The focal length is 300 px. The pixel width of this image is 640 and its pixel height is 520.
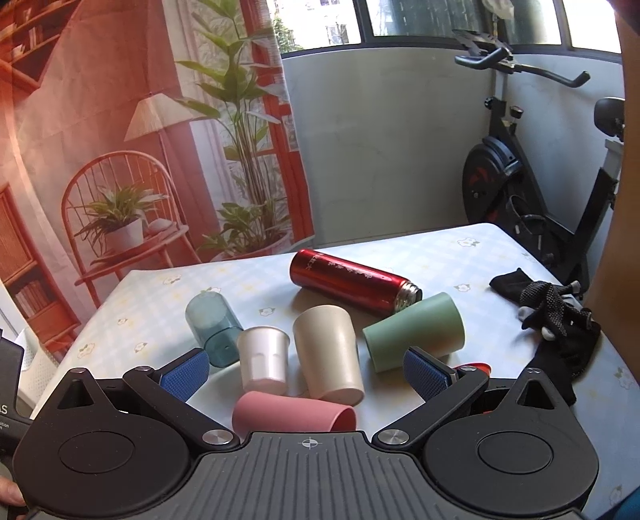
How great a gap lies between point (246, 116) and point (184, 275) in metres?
0.629

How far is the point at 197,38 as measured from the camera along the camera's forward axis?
672 millimetres

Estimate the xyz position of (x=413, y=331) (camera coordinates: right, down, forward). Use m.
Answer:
(0.106, 0.053, 0.289)

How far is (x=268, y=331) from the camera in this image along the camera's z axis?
326mm

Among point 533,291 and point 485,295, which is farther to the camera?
point 485,295

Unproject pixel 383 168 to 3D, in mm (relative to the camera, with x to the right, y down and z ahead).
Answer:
(352, -529, 1325)

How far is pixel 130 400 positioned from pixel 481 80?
1.641 meters

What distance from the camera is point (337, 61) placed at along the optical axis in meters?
1.046

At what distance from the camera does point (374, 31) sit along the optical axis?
1.030 metres

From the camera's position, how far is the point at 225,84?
0.804 metres

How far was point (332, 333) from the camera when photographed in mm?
302

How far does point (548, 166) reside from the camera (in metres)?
0.876

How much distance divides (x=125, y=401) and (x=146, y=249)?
969mm

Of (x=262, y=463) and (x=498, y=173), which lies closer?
(x=262, y=463)

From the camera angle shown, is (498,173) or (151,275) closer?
(151,275)

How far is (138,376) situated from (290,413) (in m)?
0.176

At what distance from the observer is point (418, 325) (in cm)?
28.9

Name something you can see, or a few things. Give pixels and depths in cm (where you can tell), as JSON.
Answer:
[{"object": "beige cup", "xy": [329, 355], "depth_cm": 28.5}, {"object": "white cup", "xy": [263, 358], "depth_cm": 30.4}, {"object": "teal glass", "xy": [211, 324]}, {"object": "green cup", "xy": [416, 332], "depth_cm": 28.8}, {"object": "red flask", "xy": [352, 280], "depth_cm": 38.9}]
